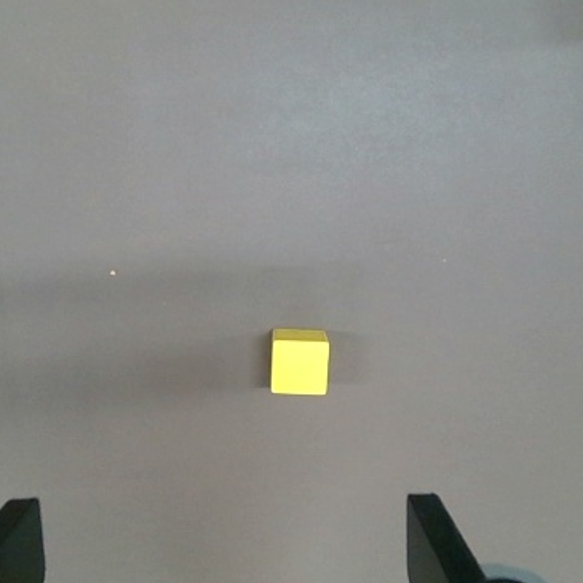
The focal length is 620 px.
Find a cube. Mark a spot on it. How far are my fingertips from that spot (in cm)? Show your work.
Where the fingertips would meet: at (225, 507), depth ≈ 16.4 cm
Cube: at (297, 361), depth ≈ 54.1 cm
Forward = object depth - fingertip depth = 54.1 - 16.4 = 37.7 cm
Right of the fingertips ≈ 3.8 cm
Down from the fingertips ≈ 1.0 cm
Total distance = √(forward² + right² + down²) = √(37.7² + 3.8² + 1.0²) = 37.9 cm
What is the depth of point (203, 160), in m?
0.559
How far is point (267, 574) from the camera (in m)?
0.632
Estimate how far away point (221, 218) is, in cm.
56.8
